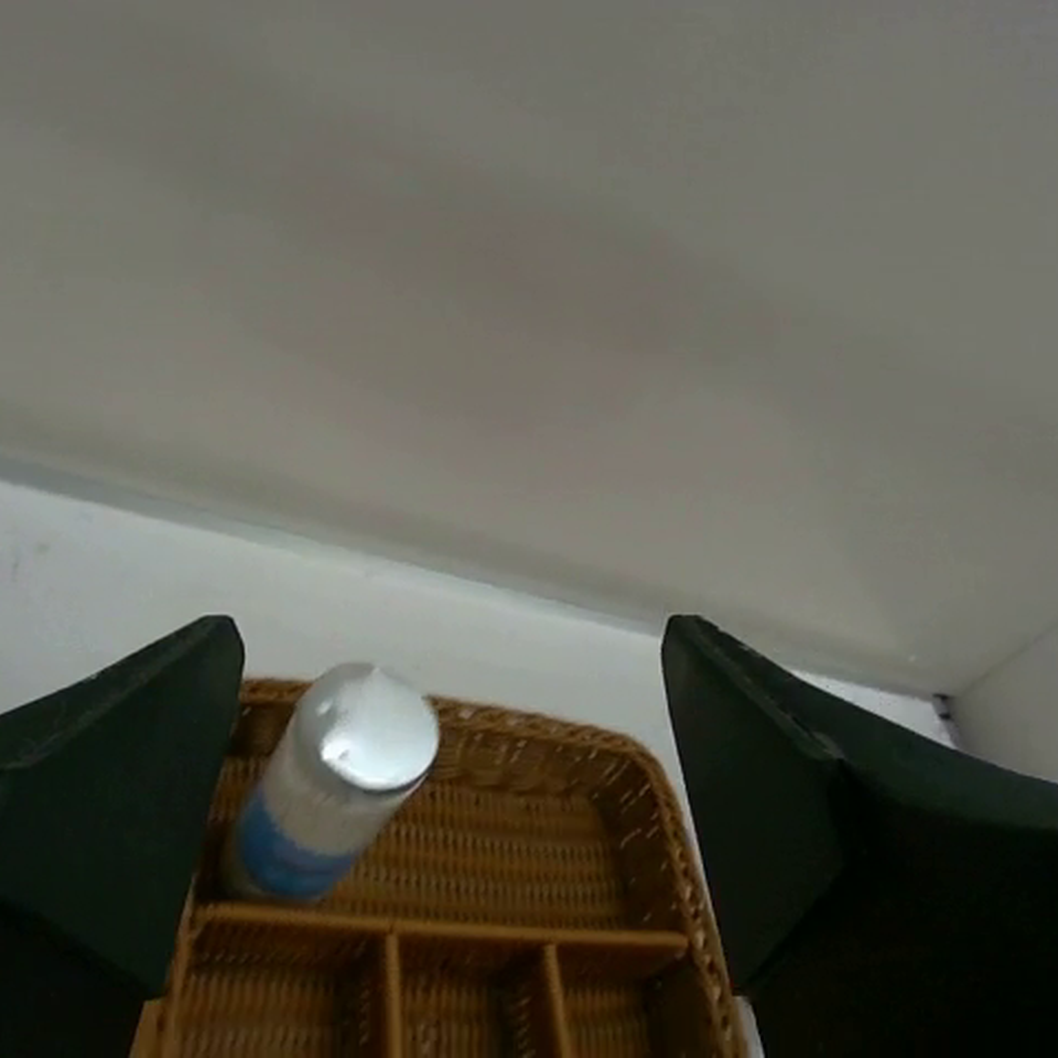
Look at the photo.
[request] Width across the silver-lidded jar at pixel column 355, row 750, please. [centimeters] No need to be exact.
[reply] It measures about 5 cm.
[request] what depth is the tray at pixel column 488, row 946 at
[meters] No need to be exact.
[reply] The depth is 0.42 m.
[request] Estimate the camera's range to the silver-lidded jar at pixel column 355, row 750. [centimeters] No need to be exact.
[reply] It's 33 cm away.
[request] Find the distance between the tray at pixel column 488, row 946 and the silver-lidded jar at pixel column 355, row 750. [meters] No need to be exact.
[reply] I'd say 0.15 m.
